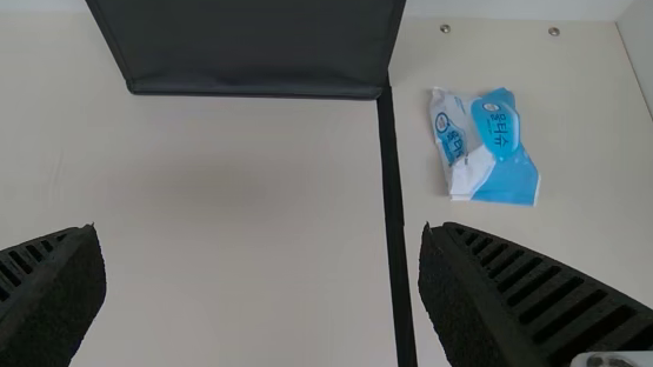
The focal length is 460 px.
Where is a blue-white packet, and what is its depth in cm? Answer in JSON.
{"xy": [488, 166], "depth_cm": 45.1}
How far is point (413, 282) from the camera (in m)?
0.45
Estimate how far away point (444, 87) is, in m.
0.55
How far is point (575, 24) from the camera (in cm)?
59.9
